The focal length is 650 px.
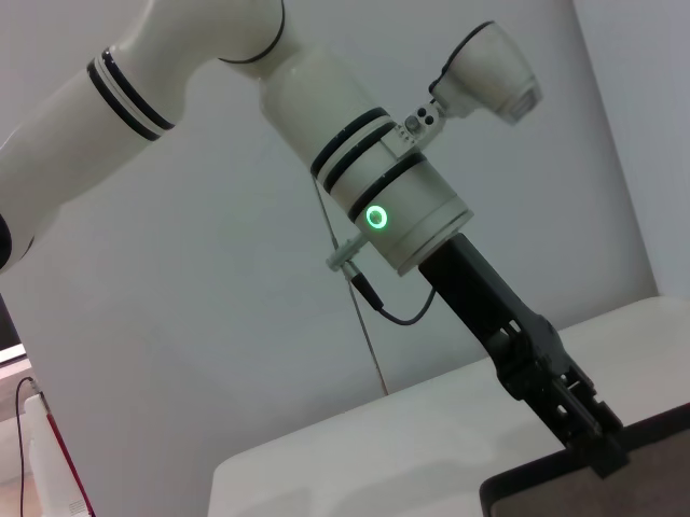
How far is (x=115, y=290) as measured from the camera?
2.564 ft

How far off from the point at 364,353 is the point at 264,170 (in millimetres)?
261

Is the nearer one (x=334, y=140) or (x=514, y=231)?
(x=334, y=140)

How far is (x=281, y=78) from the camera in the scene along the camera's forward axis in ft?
1.328

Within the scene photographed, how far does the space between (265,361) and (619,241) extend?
47.8 cm

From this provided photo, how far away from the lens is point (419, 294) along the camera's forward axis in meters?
0.823

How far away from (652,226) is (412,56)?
361mm

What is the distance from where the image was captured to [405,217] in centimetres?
39.3

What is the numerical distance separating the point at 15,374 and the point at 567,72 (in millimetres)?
2921

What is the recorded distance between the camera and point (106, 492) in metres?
0.814

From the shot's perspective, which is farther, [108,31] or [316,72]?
[108,31]

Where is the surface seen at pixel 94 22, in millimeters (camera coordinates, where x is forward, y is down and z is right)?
(734, -266, -287)

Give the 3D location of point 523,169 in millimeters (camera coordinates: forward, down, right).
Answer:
(821, -114, 214)

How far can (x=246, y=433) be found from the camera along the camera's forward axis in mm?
821

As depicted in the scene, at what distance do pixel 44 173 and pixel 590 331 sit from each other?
647 mm

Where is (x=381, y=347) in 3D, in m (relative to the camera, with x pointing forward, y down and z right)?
(0.828, 0.111, 0.037)

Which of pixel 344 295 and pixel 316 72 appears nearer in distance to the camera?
pixel 316 72

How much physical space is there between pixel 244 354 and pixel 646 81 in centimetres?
56.5

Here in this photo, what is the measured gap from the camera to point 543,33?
80.0 cm

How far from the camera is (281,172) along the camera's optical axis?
78.2 centimetres

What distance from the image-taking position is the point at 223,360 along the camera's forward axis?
0.807 m
